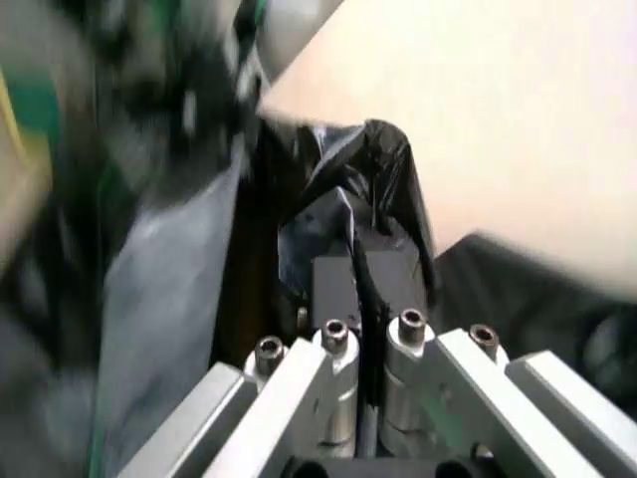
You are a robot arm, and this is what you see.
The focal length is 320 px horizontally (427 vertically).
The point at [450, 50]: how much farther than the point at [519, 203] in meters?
0.081
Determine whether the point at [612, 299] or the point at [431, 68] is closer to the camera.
point at [612, 299]
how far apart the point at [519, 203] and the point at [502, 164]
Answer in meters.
0.046
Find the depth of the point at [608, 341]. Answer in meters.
0.319
